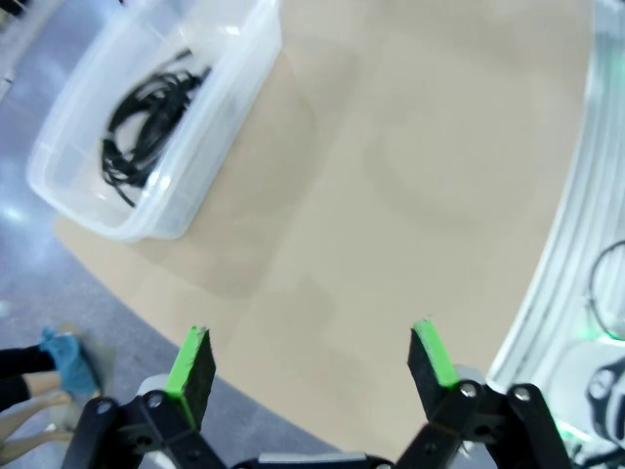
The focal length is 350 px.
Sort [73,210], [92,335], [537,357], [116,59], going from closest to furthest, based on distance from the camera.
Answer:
[73,210] → [116,59] → [537,357] → [92,335]

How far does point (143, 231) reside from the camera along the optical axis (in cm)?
28.7

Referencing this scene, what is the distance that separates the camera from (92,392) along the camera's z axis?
129.6 cm

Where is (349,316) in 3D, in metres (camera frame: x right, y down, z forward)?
(0.038, 0.076, 0.352)

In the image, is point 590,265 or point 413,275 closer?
point 413,275

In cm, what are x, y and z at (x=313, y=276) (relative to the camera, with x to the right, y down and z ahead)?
(0.3, 3.6, 36.4)

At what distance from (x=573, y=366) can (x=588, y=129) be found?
16.25 inches

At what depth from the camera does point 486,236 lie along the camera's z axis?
0.342 metres

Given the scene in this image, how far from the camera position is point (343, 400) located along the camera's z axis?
13.32 inches

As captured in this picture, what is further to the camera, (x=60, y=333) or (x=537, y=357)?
(x=60, y=333)

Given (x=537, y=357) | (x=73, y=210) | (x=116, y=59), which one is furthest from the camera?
(x=537, y=357)

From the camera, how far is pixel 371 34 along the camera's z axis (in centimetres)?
40.3

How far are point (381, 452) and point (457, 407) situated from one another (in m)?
0.298

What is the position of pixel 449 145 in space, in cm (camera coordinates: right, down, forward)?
(15.4, -10.7, 36.4)

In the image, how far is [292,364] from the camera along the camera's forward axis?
1.155 ft

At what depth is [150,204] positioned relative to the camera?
28.4cm

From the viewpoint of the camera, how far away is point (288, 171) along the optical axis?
0.387m

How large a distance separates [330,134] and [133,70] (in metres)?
0.286

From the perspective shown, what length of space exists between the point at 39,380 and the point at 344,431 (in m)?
1.407

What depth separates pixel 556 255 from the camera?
0.459 metres

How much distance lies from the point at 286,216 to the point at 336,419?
0.223 metres

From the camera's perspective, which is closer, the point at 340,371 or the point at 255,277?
the point at 340,371

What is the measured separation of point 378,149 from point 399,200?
6.3cm
